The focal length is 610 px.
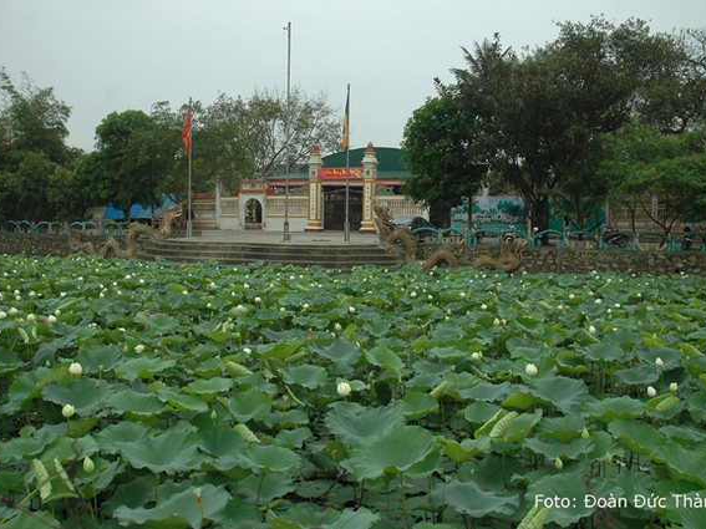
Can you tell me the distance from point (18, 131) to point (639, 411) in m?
28.7

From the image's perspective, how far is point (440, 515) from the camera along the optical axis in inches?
89.8

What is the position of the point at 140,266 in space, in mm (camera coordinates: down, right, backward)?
(41, -3504, -10043)

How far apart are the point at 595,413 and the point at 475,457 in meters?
0.58

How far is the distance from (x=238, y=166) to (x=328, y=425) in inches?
923

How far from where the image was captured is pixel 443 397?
3256 mm

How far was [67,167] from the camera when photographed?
1045 inches

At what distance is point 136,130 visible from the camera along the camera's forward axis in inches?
884

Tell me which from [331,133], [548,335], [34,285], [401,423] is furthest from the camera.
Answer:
[331,133]

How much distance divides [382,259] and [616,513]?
12826 mm

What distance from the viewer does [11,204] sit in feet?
77.3

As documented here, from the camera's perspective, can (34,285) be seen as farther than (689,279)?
No

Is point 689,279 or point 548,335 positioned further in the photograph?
point 689,279

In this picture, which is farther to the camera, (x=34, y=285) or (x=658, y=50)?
(x=658, y=50)

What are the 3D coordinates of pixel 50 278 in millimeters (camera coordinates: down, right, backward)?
(174, -3842, -7728)

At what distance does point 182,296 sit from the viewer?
5.76 m

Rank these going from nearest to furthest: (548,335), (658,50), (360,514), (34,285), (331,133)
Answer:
(360,514)
(548,335)
(34,285)
(658,50)
(331,133)

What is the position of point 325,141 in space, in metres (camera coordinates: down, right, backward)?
(-6.64, -1.48, -33.07)

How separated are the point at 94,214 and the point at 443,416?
90.8 ft

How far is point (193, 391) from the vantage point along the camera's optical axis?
2711 mm

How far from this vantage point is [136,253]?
16.9 m

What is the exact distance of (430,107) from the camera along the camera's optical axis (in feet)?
61.3

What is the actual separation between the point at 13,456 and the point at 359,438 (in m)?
1.23
